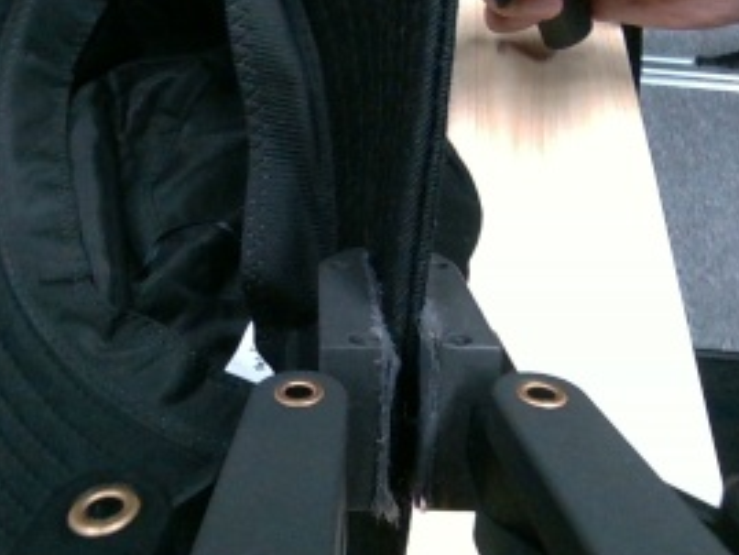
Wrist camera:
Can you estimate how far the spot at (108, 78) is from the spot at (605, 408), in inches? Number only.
9.1
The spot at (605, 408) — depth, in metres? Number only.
0.217
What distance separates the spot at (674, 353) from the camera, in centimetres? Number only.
22.9
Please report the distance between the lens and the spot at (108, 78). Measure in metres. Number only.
0.237
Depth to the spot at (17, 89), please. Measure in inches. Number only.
8.2
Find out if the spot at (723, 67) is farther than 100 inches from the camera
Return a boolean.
false
